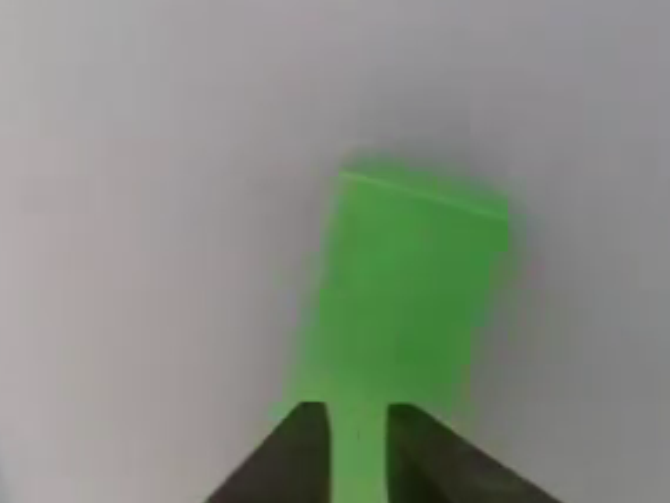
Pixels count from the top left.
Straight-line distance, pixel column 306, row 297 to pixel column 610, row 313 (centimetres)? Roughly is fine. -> Close to 5 cm.
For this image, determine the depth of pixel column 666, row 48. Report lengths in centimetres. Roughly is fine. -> Roughly 12 cm.
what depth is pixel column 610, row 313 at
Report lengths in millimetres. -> About 134 mm.
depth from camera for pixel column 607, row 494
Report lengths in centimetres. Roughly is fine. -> Roughly 14 cm.
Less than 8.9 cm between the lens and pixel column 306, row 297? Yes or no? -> no
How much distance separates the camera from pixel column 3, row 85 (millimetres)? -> Looks like 140 mm.
